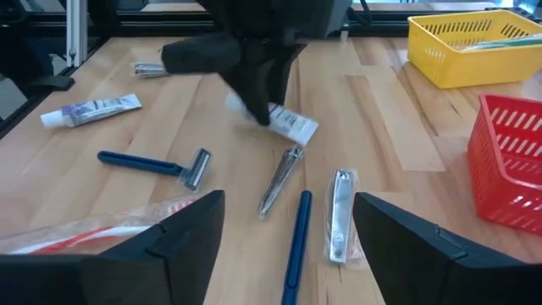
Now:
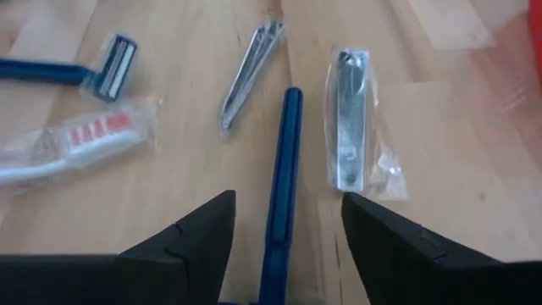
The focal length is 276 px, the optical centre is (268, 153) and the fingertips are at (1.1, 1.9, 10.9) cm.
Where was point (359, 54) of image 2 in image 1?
[349, 172]
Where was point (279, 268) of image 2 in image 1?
[291, 303]
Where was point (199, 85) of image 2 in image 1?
[246, 182]
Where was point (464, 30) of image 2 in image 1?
[424, 158]
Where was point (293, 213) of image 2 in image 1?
[302, 268]
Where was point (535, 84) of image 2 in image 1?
[469, 203]
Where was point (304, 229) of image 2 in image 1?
[308, 288]
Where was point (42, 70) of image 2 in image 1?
[151, 165]
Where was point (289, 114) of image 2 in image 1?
[303, 207]
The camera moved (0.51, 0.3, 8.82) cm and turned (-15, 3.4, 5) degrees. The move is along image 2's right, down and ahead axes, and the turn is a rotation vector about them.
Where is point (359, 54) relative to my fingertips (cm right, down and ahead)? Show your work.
In image 1: (349, 172)
Lens distortion: small
With the camera's turn undone = (349, 172) rotated by (15, -3.4, -5) degrees = (331, 93)
Parallax in y = 93 - 54 = 39 px
Pixels from centre = 93 - 153 = -60 px
Depth = (focal length * move down - pixels from centre * move ahead) / parallax = (276 * 0.3 - (-60) * 8.82) / 39 = (82.8 - (-529.2)) / 39 = 612 / 39 = 15.7 cm
Right of the camera = (x - centre x) * depth / focal length = (359 - 268) * 15.7 / 276 = 5.2 cm
Down from the camera = (y - centre y) * depth / focal length = (54 - 153) * 15.7 / 276 = -5.6 cm
Offset = (right, down, depth) - fingertips = (5.2, -5.6, 15.7) - (1.1, 1.9, 10.9) = (4.1, -7.5, 4.8) cm
If I closed now, would that point be between the fingertips? no
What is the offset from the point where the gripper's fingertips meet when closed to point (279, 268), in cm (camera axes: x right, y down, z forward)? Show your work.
In image 1: (291, 303)
Lens distortion: small
With the camera's turn undone = (291, 303) rotated by (15, -3.4, -5) degrees = (282, 217)
Parallax in y = 217 - 268 = -51 px
Pixels from centre = 217 - 153 = 64 px
Depth = (focal length * move down - pixels from centre * move ahead) / parallax = (276 * 0.3 - 64 * 8.82) / (-51) = (82.8 - 564.48) / (-51) = -481.68 / (-51) = 9.4 cm
Right of the camera = (x - centre x) * depth / focal length = (279 - 268) * 9.4 / 276 = 0.4 cm
Down from the camera = (y - centre y) * depth / focal length = (268 - 153) * 9.4 / 276 = 3.9 cm
Offset = (right, down, depth) - fingertips = (0.4, 3.9, 9.4) - (1.1, 1.9, 10.9) = (-0.7, 2.0, -1.5) cm
If I closed now, would that point be between the fingertips? maybe
